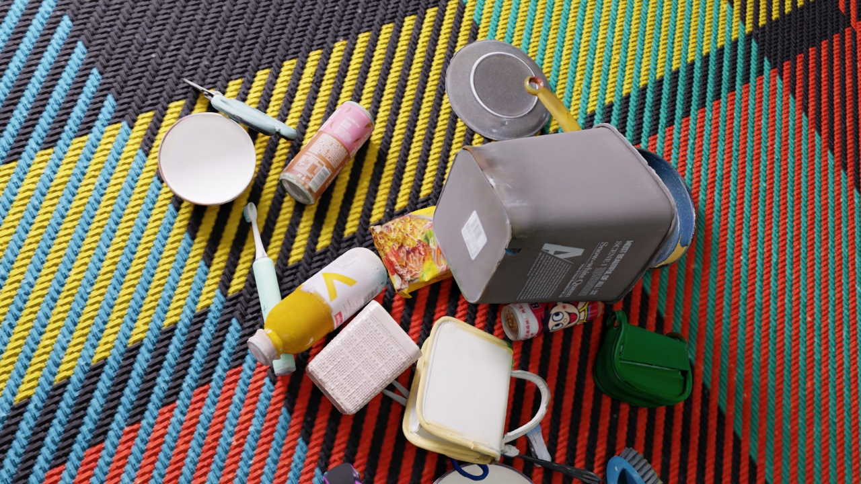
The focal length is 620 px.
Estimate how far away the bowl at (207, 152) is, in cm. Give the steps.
Opposite edges: (157, 158), (256, 158)
True size across the view ≈ 12.3 cm
Size in the image = 256 - 157 = 99 px
Distance = focal length × true size / size in the image = 620 × 12.3 / 99 = 77.0 cm
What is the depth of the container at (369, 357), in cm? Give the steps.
Opposite edges: (322, 393), (398, 324)
True size across the view ≈ 12.4 cm
Size in the image = √((398 - 322)² + (393 - 324)²) = 103 px
Distance = focal length × true size / size in the image = 620 × 12.4 / 103 = 74.6 cm
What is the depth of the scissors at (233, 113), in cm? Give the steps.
Opposite edges: (183, 80), (296, 137)
True size across the view ≈ 16.6 cm
Size in the image = √((296 - 183)² + (137 - 80)²) = 127 px
Distance = focal length × true size / size in the image = 620 × 16.6 / 127 = 81.0 cm
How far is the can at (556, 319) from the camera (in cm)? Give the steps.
Opposite edges: (500, 316), (601, 314)
True size across the view ≈ 14.0 cm
Size in the image = √((601 - 500)² + (316 - 314)²) = 101 px
Distance = focal length × true size / size in the image = 620 × 14.0 / 101 = 85.9 cm
